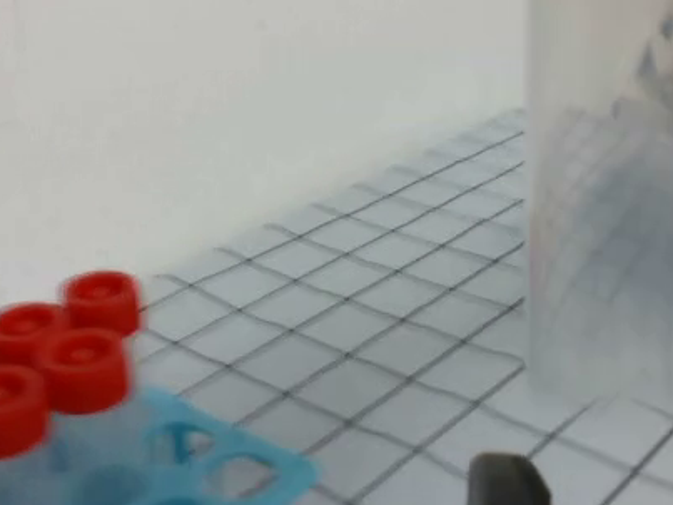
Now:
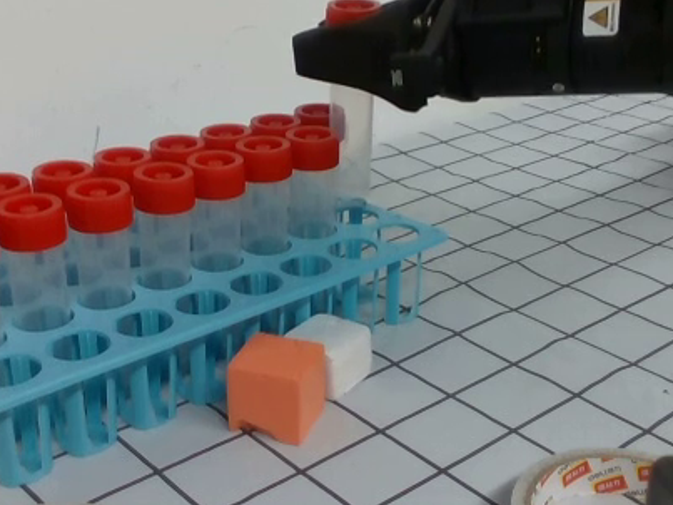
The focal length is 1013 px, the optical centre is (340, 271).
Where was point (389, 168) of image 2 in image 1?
[230, 289]
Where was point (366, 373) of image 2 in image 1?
out of view
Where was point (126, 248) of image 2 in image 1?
out of view
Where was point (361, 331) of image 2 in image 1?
out of view
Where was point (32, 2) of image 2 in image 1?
out of view
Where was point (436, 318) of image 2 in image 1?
out of view
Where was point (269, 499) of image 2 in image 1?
out of view
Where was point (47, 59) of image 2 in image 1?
out of view
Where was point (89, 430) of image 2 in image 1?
out of view
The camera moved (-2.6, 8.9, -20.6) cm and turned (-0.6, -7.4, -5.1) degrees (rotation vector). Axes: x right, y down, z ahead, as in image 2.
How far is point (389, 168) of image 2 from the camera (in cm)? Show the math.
In image 1: (230, 289)
Lens distortion: small
With the camera's turn undone = (230, 289) rotated by (0.6, 7.4, 5.1) degrees = (360, 274)
Disparity in y = 274 - 168 = 106 px
Pixels from centre = 274 - 271 = 3 px
Depth = (focal length * move down - pixels from centre * move ahead) / disparity = (1013 * 8.9 - 3 * (-20.6)) / 106 = (9015.7 - (-61.8)) / 106 = 9077.5 / 106 = 85.6 cm
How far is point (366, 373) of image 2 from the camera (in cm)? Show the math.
In image 1: out of view, so can't triangulate
Depth: about 53.2 cm
